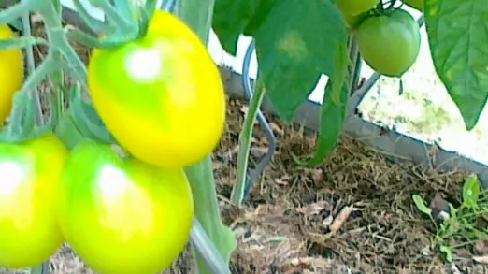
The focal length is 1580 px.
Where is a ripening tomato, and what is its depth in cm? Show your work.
Position in the image: (159, 93)
Opposite edges: (133, 39), (192, 164)
Apparent size = √((192 − 133)² + (164 − 39)²) = 138 px
True size ≈ 4.6 cm
Depth = focal length × true size / apparent size = 1580 × 4.6 / 138 = 52.7 cm
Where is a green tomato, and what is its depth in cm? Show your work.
Position in the image: (122, 213)
Opposite edges: (65, 161), (175, 258)
Apparent size = √((175 − 65)² + (258 − 161)²) = 147 px
True size ≈ 5.0 cm
Depth = focal length × true size / apparent size = 1580 × 5.0 / 147 = 53.7 cm
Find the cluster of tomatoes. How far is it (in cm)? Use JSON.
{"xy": [40, 166], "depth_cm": 56.3}
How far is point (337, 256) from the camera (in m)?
1.44
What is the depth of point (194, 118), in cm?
52.1
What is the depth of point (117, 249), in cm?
53.4
